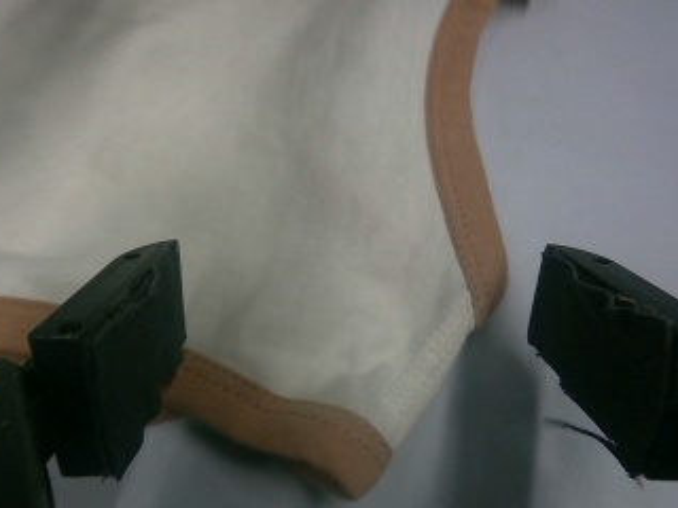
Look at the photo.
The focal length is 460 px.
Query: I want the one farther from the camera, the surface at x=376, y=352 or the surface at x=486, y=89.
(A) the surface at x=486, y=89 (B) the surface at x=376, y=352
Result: A
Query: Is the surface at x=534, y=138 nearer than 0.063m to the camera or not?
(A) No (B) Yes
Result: A
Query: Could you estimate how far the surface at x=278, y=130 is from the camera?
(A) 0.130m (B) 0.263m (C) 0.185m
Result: A
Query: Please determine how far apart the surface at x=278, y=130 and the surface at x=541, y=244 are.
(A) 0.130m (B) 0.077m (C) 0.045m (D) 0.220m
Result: B
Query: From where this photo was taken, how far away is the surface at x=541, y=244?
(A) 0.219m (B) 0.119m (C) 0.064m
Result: B
